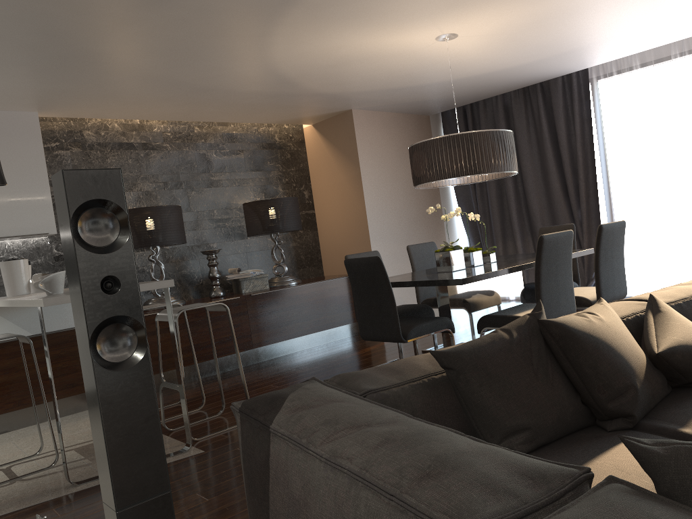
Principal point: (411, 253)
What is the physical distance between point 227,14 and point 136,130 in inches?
113

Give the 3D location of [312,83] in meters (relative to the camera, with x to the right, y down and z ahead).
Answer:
(-0.87, -1.51, 5.27)

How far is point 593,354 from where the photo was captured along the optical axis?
183 cm

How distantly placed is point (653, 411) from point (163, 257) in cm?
528

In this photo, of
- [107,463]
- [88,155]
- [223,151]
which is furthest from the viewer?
[223,151]

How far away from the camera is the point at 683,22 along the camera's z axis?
4939 mm

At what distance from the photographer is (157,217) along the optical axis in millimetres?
5347

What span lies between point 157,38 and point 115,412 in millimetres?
3351

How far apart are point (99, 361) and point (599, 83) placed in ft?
21.0

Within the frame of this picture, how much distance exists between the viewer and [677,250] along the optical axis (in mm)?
6172

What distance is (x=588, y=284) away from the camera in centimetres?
658

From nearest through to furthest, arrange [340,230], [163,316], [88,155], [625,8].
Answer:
[163,316] → [625,8] → [88,155] → [340,230]

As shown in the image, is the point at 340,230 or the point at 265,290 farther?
the point at 340,230

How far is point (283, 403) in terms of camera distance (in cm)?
153

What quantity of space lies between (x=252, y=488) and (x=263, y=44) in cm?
336

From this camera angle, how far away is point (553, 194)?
679 cm

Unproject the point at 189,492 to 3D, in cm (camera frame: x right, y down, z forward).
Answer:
(-105, 114, 282)

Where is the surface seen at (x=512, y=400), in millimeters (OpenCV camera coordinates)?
(288, 418, 1694)

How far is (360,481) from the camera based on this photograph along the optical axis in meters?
1.07

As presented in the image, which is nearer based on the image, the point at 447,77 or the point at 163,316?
the point at 163,316

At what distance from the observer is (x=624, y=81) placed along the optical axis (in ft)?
20.7

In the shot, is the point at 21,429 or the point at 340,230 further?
the point at 340,230

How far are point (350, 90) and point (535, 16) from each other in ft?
6.70
